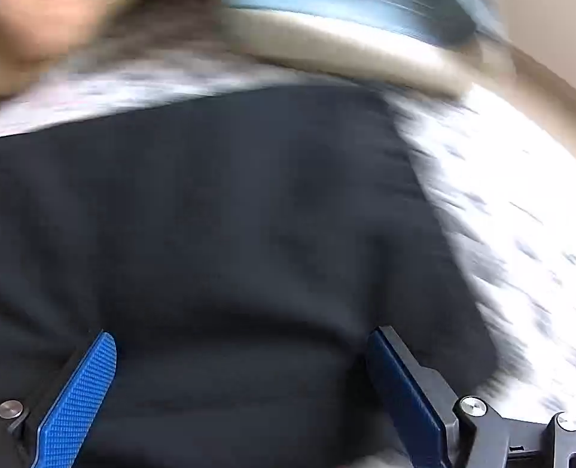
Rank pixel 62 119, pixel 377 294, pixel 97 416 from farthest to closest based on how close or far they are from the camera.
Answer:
pixel 62 119 → pixel 377 294 → pixel 97 416

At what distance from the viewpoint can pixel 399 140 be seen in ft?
0.603

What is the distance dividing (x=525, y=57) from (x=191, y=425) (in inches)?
75.26

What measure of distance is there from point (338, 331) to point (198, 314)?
45 mm

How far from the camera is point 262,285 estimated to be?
0.120 meters

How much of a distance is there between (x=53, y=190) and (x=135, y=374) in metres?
0.090

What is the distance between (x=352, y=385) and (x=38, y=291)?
112mm

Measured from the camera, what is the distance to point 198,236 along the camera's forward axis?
131 millimetres

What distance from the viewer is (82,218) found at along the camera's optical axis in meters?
0.130

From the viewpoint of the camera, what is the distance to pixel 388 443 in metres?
0.106

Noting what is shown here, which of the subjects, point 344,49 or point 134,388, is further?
point 344,49

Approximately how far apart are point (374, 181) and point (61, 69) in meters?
0.270

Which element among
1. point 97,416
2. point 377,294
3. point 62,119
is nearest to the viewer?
point 97,416

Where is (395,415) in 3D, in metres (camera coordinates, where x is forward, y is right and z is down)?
(0.091, 0.031, 0.050)

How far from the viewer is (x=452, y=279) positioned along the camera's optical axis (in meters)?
0.142

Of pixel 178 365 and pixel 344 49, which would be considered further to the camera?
pixel 344 49

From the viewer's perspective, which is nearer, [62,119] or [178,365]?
[178,365]

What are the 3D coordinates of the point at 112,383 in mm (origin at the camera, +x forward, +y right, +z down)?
(98, -53, 47)

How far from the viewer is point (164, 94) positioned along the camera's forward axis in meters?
0.224

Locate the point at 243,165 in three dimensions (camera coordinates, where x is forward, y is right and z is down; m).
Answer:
(0.155, -0.018, -0.029)

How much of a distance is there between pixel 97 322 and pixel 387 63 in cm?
23.0

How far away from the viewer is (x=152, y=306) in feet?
0.374

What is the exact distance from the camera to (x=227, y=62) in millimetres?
249
